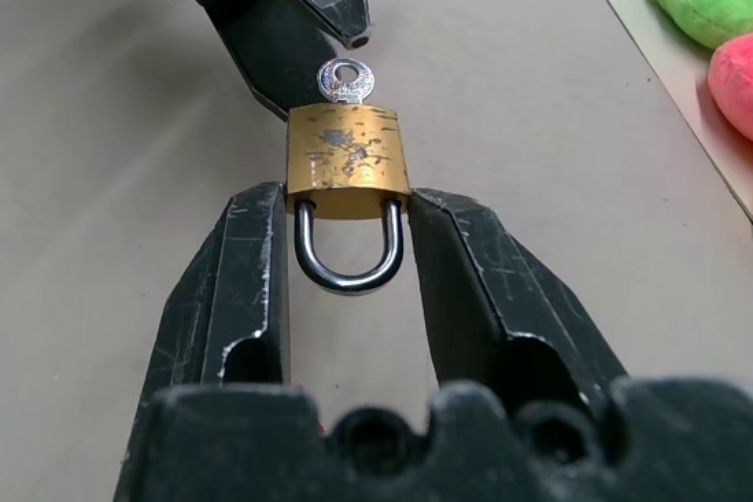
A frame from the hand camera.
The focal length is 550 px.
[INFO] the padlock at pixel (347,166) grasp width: 23 millimeters
